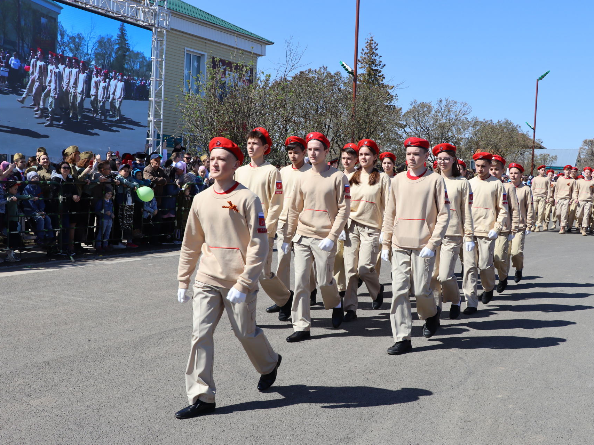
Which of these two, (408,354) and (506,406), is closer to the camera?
(506,406)

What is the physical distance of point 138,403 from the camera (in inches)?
166

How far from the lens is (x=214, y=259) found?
4.26 meters

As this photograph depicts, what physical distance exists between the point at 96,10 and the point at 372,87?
12639 mm

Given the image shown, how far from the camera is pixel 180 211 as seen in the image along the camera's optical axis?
1353cm

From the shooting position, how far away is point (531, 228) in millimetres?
9935

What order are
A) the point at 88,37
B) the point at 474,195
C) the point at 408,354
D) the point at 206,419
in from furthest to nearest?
the point at 88,37 > the point at 474,195 > the point at 408,354 > the point at 206,419

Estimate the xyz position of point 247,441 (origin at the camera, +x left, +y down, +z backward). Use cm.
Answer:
(31, 136, -371)

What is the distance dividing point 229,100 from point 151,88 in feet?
18.6

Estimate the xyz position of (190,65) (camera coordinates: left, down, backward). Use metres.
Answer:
(5.09, -7.50, -28.47)

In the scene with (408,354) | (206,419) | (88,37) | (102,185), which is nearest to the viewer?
(206,419)

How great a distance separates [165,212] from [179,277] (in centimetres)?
894

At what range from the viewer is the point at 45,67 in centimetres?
1955

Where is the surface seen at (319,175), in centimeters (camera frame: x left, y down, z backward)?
(-25, -51, -653)

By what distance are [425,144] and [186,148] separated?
2083 centimetres

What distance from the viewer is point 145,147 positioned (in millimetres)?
23827

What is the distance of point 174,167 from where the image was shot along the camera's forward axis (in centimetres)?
1354

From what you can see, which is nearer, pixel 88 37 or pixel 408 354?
pixel 408 354

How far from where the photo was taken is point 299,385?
188 inches

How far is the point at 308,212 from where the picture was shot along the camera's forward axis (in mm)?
6496

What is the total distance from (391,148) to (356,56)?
14.0 m

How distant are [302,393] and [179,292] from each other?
4.04ft

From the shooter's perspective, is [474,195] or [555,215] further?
[555,215]
